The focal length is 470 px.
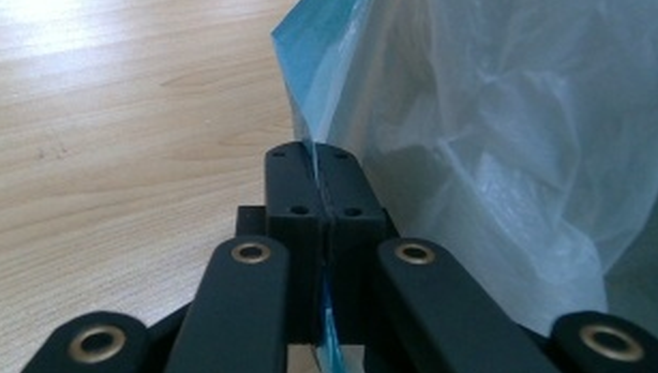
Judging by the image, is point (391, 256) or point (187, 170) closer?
point (391, 256)

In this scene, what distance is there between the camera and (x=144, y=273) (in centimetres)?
19.7

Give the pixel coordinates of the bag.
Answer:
(511, 101)

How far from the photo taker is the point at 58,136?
226 millimetres

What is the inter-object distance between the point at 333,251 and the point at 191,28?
0.915 ft

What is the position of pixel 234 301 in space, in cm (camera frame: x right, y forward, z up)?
(-1.3, 6.5, -1.6)

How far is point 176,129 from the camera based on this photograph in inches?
10.05

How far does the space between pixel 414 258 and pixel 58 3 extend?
0.315 metres

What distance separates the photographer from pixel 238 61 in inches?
12.29

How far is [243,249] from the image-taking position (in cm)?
7.9

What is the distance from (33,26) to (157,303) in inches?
7.92

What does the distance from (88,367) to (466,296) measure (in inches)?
2.02

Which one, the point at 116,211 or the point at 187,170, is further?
the point at 187,170

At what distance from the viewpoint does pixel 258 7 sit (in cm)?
36.2

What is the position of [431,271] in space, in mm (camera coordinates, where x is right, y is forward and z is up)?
(16, 75, -13)

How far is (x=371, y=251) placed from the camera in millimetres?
88

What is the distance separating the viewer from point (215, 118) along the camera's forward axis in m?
0.270

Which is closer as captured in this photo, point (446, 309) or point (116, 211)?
point (446, 309)
